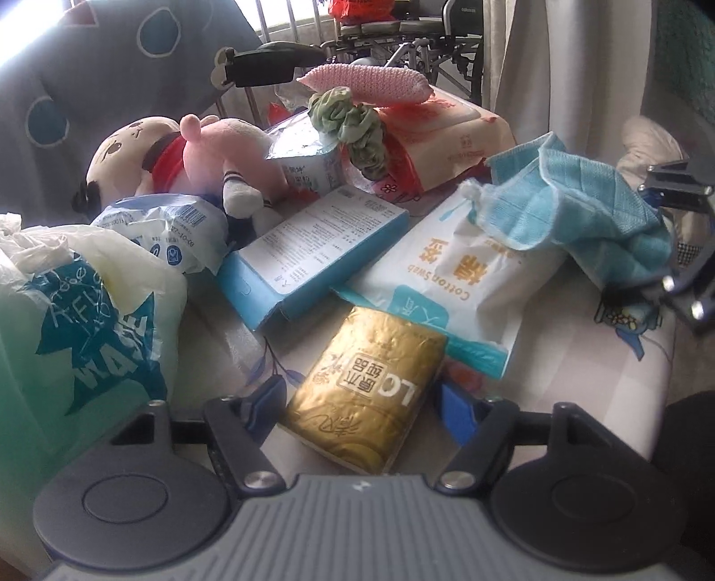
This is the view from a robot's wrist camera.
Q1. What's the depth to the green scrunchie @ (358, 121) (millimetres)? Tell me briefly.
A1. Roughly 229 millimetres.

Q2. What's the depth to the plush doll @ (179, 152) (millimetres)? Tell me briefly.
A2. Roughly 273 millimetres.

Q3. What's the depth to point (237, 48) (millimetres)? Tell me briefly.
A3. Roughly 1036 millimetres.

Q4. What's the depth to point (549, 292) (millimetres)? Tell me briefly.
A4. Roughly 186 millimetres.

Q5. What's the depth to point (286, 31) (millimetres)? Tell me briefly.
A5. Roughly 1154 millimetres.

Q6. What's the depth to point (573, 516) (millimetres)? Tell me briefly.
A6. Roughly 45 millimetres.

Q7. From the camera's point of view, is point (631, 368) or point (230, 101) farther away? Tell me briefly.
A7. Point (230, 101), by depth.

